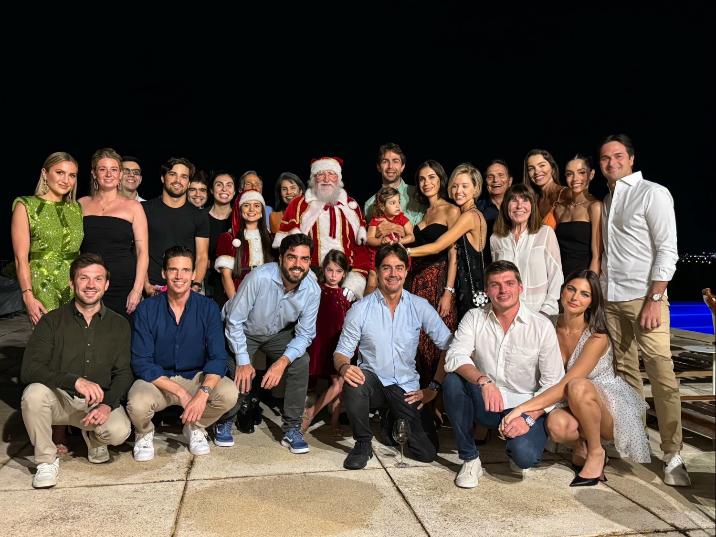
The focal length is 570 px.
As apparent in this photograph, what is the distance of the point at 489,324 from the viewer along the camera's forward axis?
9.33 feet

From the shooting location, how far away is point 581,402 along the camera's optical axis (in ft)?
8.38

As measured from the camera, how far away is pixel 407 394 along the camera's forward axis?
9.93 feet

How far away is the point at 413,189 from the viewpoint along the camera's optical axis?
442cm

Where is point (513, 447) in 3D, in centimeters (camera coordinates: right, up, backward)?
(71, -81, -257)

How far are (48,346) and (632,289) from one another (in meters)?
2.91

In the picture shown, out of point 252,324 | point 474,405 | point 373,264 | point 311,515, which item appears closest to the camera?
point 311,515

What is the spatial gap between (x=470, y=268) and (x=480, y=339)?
82cm

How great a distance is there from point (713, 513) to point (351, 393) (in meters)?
1.66

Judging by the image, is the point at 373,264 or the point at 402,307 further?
the point at 373,264

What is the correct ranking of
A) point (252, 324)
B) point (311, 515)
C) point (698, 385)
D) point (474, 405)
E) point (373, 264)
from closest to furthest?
point (311, 515) < point (474, 405) < point (252, 324) < point (373, 264) < point (698, 385)

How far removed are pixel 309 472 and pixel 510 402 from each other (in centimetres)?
103

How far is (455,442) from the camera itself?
3.23 meters

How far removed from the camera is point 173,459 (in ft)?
9.52

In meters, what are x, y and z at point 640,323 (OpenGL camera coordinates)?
(1.40, -0.27, -2.81)

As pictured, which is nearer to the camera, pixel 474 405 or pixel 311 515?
pixel 311 515

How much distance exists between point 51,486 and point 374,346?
1.65 meters

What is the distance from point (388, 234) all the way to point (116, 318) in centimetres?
182

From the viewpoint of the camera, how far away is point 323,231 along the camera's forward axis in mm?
4098

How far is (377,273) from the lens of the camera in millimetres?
3168

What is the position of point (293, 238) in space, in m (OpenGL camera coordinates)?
(-0.37, 0.17, -3.27)

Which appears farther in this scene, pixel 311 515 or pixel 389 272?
pixel 389 272

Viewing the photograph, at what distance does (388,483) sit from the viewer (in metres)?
2.59
